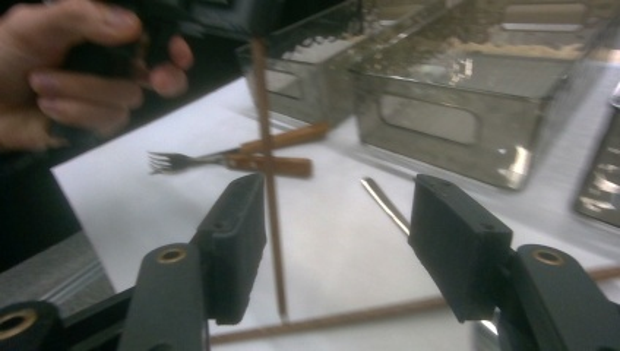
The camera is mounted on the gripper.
Query: Where in the image do you see the can, and how far from the camera (in centimeters)? Don't guess: give 'NOT_FOUND' if it isn't shown.
Result: NOT_FOUND
